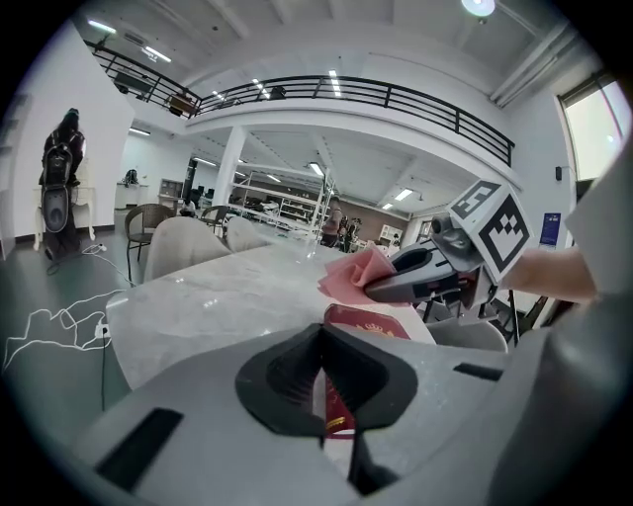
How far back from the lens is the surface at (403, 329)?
259 mm
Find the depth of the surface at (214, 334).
184 mm
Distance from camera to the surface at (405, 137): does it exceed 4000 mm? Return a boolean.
false
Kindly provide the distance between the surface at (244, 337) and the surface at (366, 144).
3400 mm
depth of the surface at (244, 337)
202 mm
